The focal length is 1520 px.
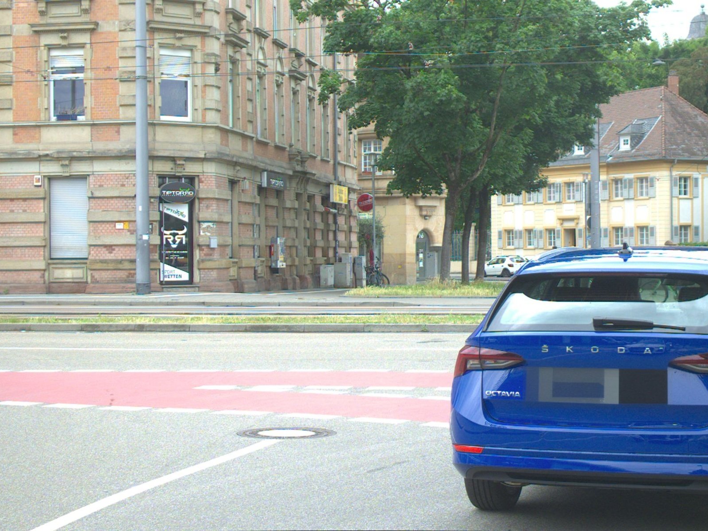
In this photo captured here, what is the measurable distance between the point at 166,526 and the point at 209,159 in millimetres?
36209

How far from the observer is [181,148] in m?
43.2

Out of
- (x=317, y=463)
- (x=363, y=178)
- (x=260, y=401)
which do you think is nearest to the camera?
(x=317, y=463)

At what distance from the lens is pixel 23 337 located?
80.3ft

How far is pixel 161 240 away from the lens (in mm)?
42251

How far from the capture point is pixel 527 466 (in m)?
7.16

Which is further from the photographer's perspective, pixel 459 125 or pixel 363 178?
pixel 363 178

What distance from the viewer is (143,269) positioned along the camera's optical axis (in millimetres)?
43055

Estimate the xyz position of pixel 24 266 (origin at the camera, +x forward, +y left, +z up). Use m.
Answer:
(43.64, 9.49, -0.02)

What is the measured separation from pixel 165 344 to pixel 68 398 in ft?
23.0

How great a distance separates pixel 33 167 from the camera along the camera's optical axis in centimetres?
4360

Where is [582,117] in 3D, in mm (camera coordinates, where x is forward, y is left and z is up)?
(54494, -8233, 5307)

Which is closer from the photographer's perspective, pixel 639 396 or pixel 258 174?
pixel 639 396

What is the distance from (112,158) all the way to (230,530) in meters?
36.0

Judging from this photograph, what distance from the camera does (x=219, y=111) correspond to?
44.1 metres

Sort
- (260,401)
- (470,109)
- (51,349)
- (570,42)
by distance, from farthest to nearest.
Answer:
(570,42) → (470,109) → (51,349) → (260,401)

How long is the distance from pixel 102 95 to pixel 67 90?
1249 millimetres

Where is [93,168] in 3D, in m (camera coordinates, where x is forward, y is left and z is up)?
(43.28, 7.45, 2.76)

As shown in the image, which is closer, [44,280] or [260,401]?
[260,401]

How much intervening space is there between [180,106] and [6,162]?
22.9 feet

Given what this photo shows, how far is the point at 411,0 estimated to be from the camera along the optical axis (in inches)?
1772

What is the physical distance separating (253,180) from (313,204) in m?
9.21

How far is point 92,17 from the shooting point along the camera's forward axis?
142ft
